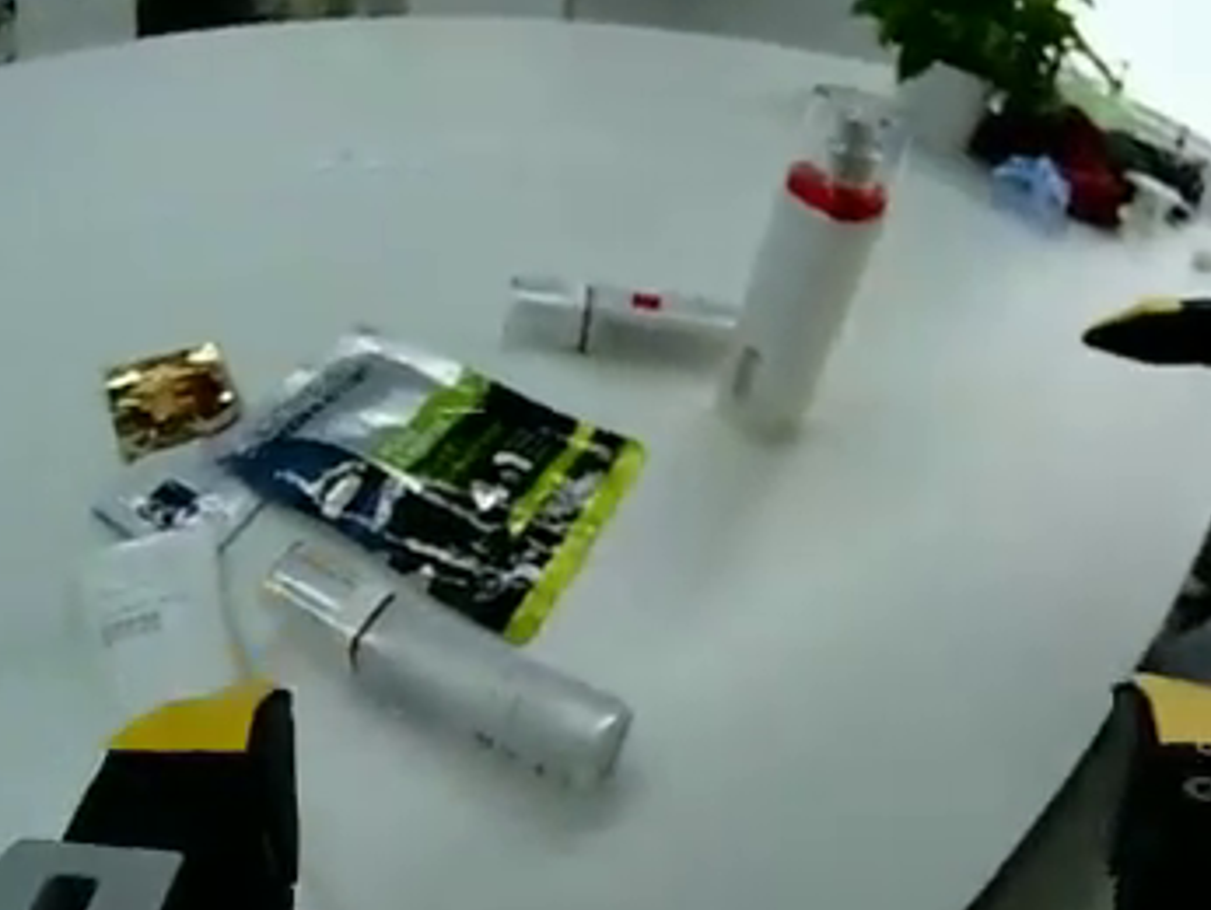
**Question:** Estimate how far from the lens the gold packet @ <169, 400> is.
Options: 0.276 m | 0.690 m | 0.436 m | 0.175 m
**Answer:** 0.276 m

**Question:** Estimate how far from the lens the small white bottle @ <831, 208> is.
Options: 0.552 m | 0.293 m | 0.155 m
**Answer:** 0.293 m

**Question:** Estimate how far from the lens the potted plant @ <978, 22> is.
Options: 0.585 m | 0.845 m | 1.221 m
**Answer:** 0.845 m

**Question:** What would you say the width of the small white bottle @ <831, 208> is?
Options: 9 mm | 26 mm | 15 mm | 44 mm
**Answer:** 44 mm

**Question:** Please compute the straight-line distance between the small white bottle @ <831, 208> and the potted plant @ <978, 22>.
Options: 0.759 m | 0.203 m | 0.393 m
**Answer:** 0.759 m

